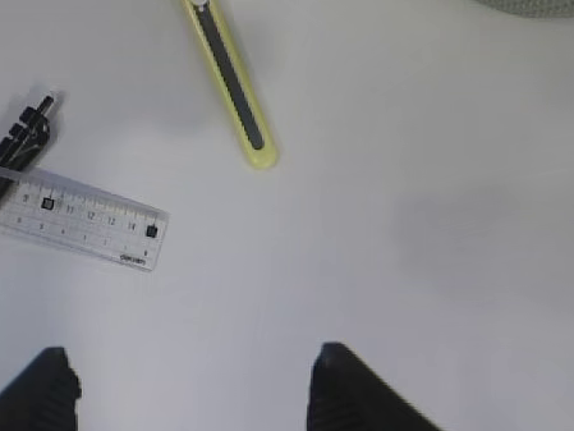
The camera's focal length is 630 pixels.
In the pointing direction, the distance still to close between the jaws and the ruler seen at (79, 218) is 6.7 inches.
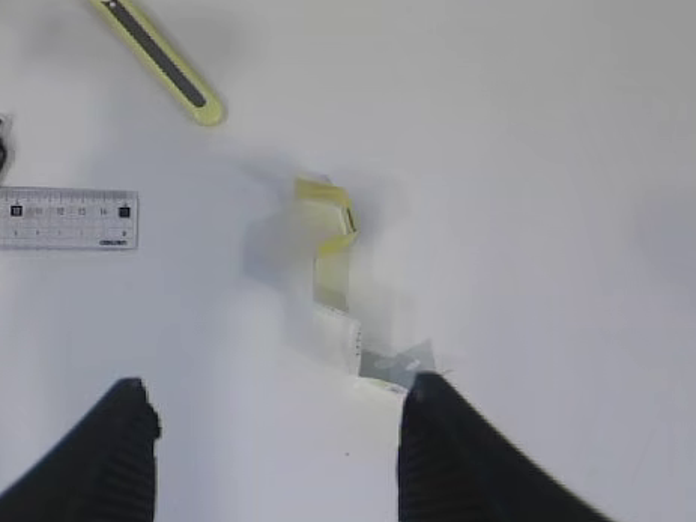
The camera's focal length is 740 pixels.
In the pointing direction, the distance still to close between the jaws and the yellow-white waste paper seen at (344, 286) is 8.5 inches.
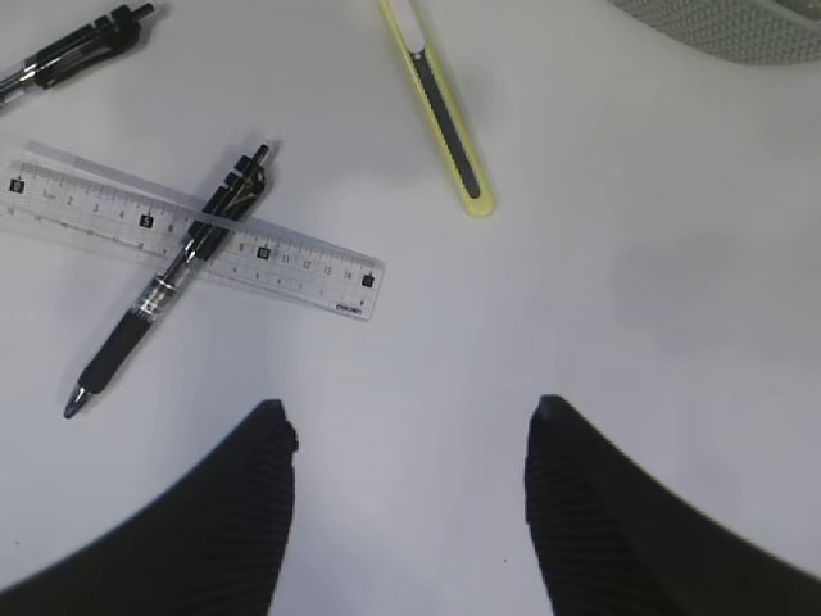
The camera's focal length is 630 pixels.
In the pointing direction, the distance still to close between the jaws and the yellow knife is 7.8 inches.
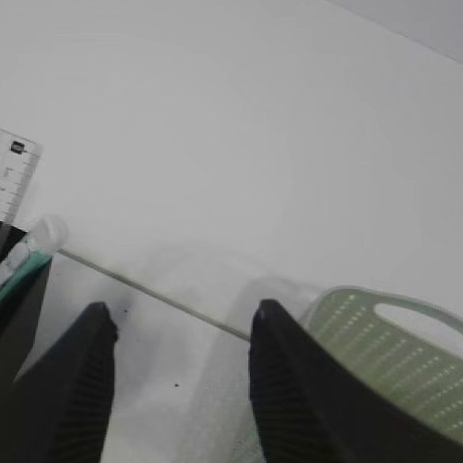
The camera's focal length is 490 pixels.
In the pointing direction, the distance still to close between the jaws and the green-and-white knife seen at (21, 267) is 3.5 inches.
